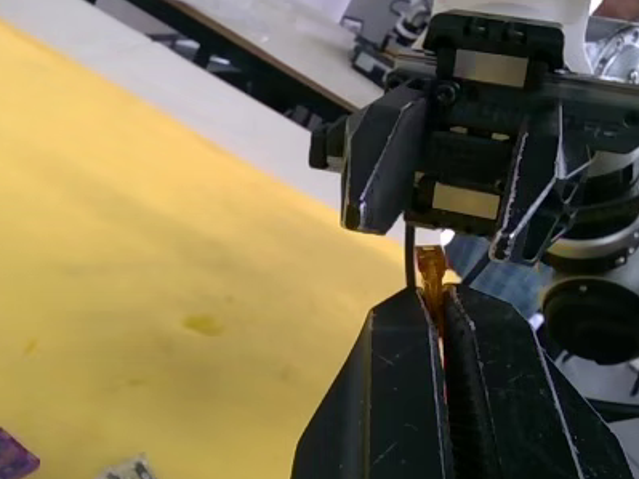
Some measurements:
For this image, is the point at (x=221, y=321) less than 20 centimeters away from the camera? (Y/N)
N
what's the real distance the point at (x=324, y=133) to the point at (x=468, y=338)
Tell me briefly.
Roughly 10.4 centimeters.
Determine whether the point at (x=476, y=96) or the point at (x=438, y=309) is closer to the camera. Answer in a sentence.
The point at (x=438, y=309) is nearer the lens.
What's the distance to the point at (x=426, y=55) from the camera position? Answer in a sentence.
It's 18.0 centimeters away.
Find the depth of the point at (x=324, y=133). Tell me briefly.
16.9 centimeters, roughly.
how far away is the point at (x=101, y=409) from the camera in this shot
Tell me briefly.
About 23.8 centimeters.
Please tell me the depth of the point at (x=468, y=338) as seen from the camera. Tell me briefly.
Maybe 7.4 centimeters.
